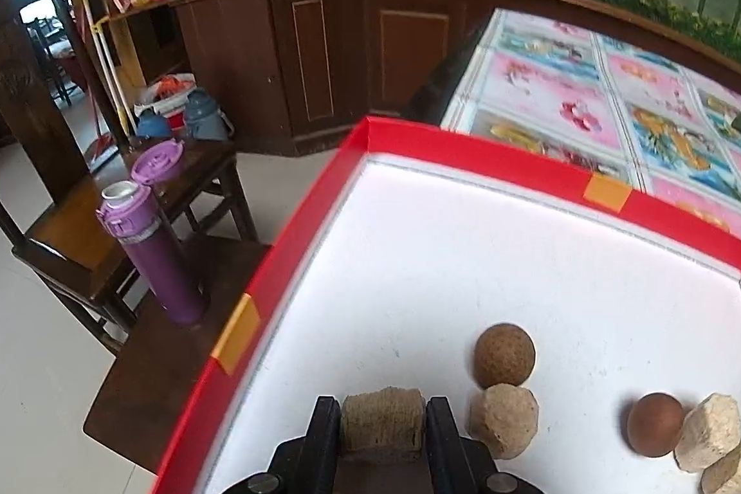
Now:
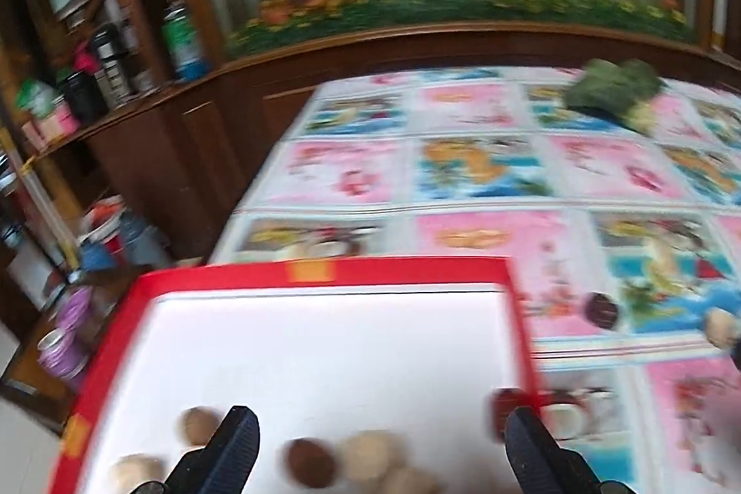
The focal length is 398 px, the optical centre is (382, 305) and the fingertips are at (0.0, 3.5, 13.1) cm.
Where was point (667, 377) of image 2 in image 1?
out of view
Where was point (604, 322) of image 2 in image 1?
out of view
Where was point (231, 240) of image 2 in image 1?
[464, 123]
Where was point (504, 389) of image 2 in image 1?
out of view
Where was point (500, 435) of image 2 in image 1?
out of view
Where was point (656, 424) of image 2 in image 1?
out of view
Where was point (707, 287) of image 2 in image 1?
out of view
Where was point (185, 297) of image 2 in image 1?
[409, 167]
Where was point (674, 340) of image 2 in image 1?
out of view
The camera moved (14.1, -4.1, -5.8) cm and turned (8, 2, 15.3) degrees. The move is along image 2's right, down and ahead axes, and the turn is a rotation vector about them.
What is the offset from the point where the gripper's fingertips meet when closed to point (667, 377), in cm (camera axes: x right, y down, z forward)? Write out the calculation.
Match in image 1: out of view, so can't triangulate
Estimated depth ~ 19.0 cm
Right of the camera ~ 17.1 cm
Down from the camera ~ 4.3 cm
Offset = (right, down, depth) - fingertips = (17.1, 4.3, 19.0) - (0.0, 3.5, 13.1) = (17.1, 0.8, 5.9) cm
Between the fingers? no
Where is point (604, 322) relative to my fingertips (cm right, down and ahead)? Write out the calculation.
Match in image 1: out of view, so can't triangulate
Estimated depth ~ 22.4 cm
Right of the camera ~ 14.1 cm
Down from the camera ~ 1.1 cm
Offset = (right, down, depth) - fingertips = (14.1, 1.1, 22.4) - (0.0, 3.5, 13.1) = (14.1, -2.4, 9.3) cm
Between the fingers? no
